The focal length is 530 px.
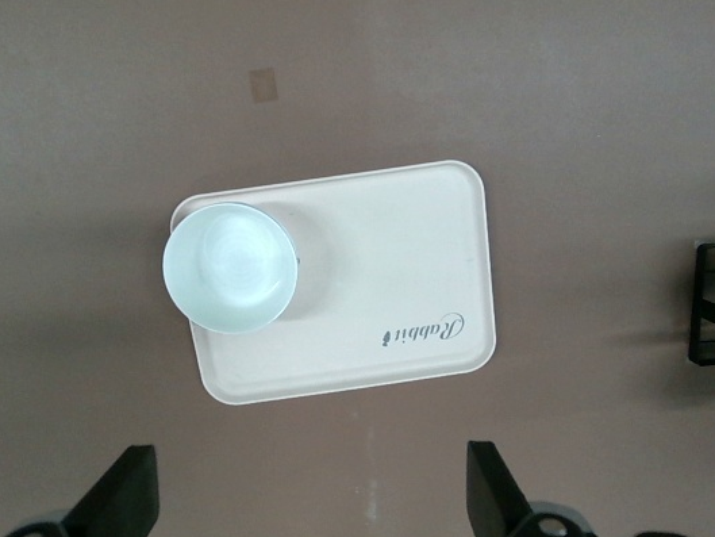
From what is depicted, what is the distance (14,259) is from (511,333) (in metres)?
0.511

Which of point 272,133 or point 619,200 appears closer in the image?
point 272,133

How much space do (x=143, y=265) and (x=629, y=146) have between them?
496 millimetres

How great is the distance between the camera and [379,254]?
0.527m

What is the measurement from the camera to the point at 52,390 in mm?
543

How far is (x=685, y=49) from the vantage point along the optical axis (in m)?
0.498

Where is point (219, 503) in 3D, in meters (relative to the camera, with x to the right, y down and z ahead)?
(-0.154, 0.262, 0.584)

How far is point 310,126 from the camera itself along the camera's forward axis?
0.495 m

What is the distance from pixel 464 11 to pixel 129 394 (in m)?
0.508

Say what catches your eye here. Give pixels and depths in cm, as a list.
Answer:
- bowl (229,268): 50.7 cm
- tray (398,290): 53.7 cm

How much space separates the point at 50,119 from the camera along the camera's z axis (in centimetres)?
48.1

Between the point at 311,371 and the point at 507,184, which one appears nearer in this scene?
the point at 507,184

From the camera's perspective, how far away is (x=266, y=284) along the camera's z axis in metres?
0.511

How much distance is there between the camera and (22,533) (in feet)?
0.340

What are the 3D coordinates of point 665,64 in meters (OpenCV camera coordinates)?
(0.296, -0.196, 0.500)

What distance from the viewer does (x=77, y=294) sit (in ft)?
1.709

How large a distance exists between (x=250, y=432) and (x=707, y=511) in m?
0.536

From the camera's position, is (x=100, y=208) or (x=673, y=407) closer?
(x=100, y=208)
